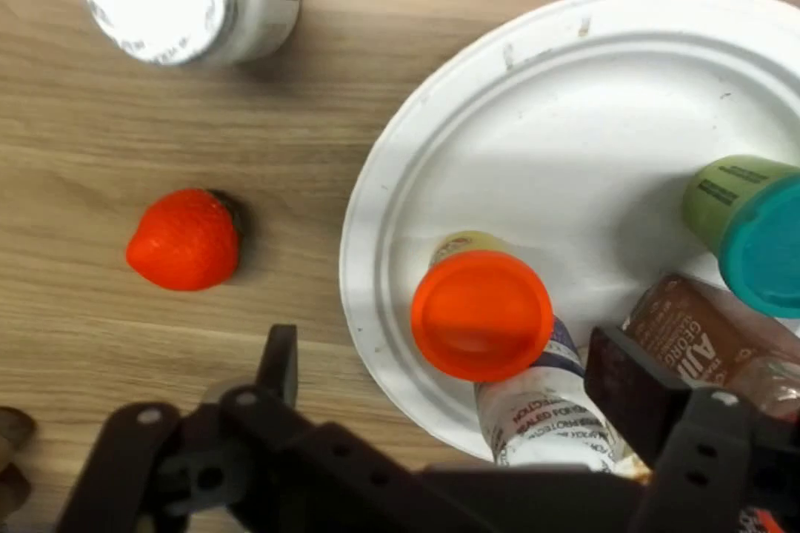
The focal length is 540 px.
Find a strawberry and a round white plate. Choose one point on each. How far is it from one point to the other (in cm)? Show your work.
Strawberry: pixel (186, 241), depth ≈ 21.7 cm
Round white plate: pixel (541, 149), depth ≈ 22.2 cm
Gap in the image plane ≈ 14.9 cm
Depth gap = 22.2 − 21.7 = 0.5 cm
Distance = √(gap in the image plane² + depth gap²) = √(14.9² + 0.5²) = 14.9 cm
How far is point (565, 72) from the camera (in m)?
0.20
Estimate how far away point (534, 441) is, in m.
0.18
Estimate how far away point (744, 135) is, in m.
0.21
